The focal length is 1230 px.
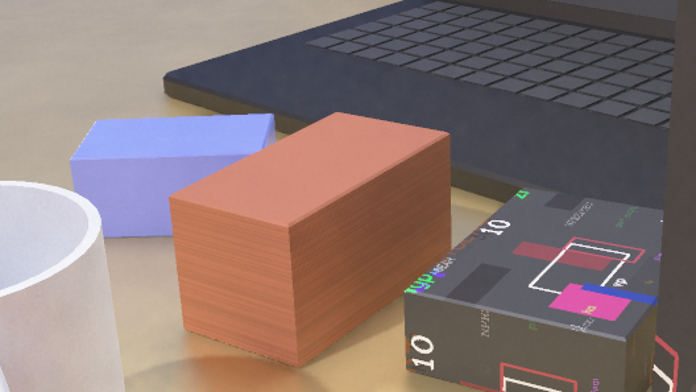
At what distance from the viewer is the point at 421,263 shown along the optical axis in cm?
44.1

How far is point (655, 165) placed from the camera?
0.504 meters

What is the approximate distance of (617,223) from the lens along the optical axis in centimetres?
41.3

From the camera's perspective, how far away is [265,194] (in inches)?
15.52

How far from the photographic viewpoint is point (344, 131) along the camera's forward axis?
0.446 metres

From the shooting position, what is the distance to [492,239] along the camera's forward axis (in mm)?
406

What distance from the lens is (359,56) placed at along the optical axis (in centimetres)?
66.7

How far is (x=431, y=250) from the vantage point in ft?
1.461

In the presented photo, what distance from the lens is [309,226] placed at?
38.0 cm
